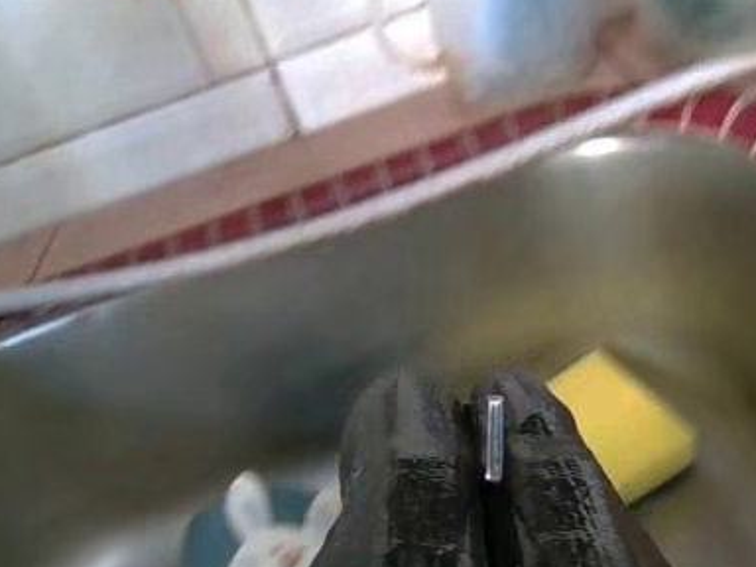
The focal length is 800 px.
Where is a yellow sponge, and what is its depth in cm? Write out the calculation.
Pixel: (617, 418)
Opposite edges: (584, 355), (668, 481)
Apparent size = sqrt((668 - 584)^2 + (481 - 355)^2) = 151 px
True size ≈ 7.1 cm
Depth = focal length * true size / apparent size = 800 * 7.1 / 151 = 37.6 cm
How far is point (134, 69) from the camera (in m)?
0.374
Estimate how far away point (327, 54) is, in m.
0.379
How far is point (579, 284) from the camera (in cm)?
35.7
